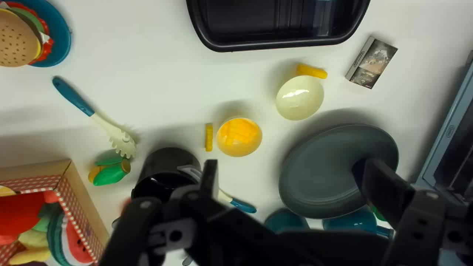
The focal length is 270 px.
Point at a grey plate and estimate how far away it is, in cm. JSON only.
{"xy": [317, 173], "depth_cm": 58.5}
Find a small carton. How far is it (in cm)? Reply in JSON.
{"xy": [371, 62], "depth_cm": 44.4}
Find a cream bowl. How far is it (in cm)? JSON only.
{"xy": [298, 105], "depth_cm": 47.6}
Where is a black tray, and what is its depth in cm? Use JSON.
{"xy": [273, 46], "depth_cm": 39.9}
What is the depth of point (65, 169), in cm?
45.7
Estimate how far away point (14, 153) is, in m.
0.471
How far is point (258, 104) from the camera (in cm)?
48.2
